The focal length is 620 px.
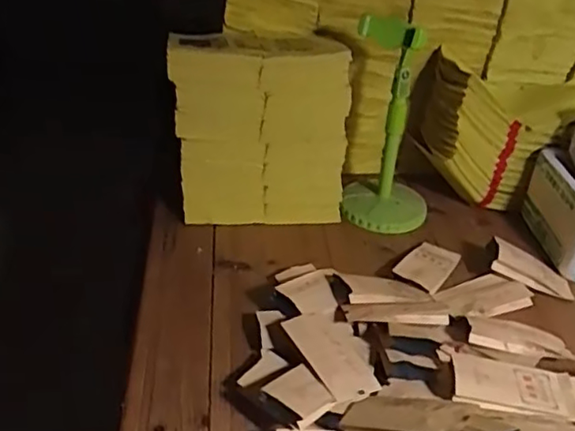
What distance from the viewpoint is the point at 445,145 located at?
2.931ft

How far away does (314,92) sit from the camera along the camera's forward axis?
0.779 metres

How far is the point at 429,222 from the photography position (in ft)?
2.964

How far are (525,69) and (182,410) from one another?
714mm

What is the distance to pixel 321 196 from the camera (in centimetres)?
87.8

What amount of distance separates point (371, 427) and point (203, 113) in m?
0.425

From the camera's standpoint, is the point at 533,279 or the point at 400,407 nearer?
the point at 400,407

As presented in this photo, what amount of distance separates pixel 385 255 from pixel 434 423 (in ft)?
1.143

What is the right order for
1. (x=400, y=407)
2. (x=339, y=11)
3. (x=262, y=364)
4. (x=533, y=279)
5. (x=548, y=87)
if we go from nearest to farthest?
1. (x=400, y=407)
2. (x=262, y=364)
3. (x=533, y=279)
4. (x=339, y=11)
5. (x=548, y=87)

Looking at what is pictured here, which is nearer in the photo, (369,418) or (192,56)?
(369,418)

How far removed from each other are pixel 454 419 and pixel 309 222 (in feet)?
1.403

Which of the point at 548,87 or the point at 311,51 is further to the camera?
the point at 548,87

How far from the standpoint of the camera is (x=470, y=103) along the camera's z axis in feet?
2.754

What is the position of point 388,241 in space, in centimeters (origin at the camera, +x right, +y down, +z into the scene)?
(14.0, 3.7, 85.9)

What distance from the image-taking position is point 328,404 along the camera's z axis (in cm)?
56.4

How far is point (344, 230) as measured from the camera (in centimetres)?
88.5

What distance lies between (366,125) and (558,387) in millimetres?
513

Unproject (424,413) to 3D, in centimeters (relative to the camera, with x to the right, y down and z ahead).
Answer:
(11.6, 16.8, 52.7)

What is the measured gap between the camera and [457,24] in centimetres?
92.0

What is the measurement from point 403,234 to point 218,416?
397 mm

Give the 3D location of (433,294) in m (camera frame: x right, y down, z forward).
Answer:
(0.175, 0.094, 0.747)

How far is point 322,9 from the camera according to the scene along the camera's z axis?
88.9 centimetres

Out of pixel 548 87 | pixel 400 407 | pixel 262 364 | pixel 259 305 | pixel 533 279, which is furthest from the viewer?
pixel 548 87
